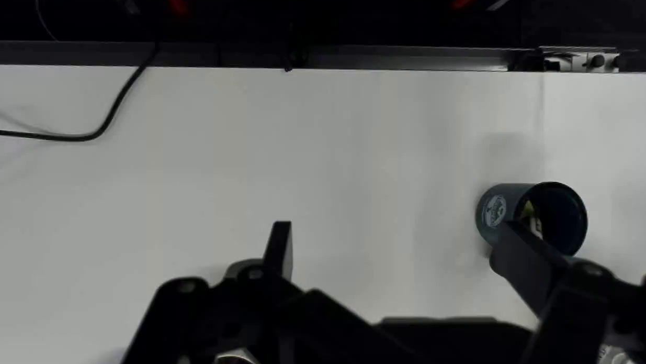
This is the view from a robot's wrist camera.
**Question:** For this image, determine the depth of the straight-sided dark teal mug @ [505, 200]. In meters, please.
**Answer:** Relative to the camera, the straight-sided dark teal mug @ [505, 200] sits at a depth of 0.498 m.

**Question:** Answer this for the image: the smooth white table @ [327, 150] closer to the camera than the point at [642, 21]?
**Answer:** Yes.

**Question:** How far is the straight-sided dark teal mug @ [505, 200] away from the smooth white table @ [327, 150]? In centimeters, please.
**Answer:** From the straight-sided dark teal mug @ [505, 200] to the smooth white table @ [327, 150] it is 24.1 cm.

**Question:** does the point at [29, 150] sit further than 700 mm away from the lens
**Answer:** No.

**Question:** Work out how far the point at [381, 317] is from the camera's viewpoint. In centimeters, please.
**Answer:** The distance from the camera to the point at [381, 317] is 53.1 cm.

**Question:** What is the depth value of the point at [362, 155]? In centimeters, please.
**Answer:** The camera sees the point at [362, 155] at a depth of 52.3 cm.

